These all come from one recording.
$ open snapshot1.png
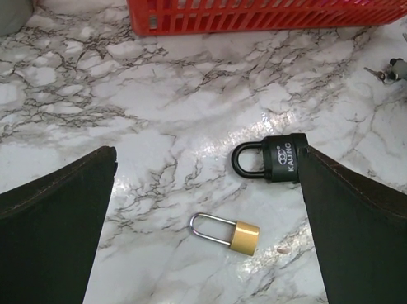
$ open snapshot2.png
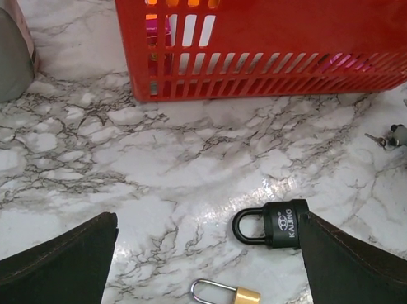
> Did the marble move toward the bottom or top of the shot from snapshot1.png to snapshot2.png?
bottom
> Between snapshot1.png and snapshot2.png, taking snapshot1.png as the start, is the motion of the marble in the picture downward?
yes
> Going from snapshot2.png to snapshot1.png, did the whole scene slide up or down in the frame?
up
